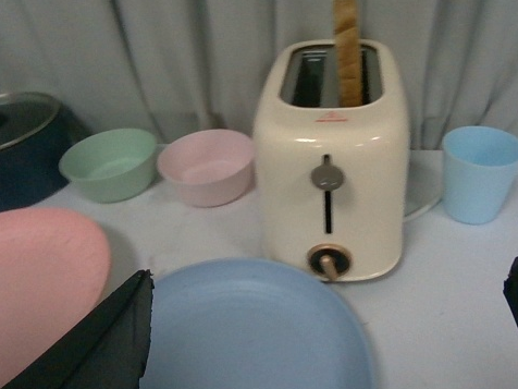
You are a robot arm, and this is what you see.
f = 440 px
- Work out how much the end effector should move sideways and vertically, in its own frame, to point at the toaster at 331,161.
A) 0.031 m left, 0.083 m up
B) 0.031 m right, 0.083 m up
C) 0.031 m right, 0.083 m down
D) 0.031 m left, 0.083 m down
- C)
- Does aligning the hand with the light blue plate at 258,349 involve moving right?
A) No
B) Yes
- A)
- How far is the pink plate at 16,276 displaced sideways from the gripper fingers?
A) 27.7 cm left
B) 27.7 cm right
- A)
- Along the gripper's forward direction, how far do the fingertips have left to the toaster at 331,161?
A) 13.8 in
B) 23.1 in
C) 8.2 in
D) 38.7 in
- C)
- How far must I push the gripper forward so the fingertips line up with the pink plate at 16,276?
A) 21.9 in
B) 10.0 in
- B)
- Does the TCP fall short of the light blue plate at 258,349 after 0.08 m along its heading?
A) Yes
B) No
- A)
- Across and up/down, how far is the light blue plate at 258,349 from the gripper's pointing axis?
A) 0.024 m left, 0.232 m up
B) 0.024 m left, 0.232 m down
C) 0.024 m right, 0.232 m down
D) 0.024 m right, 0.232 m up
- B)
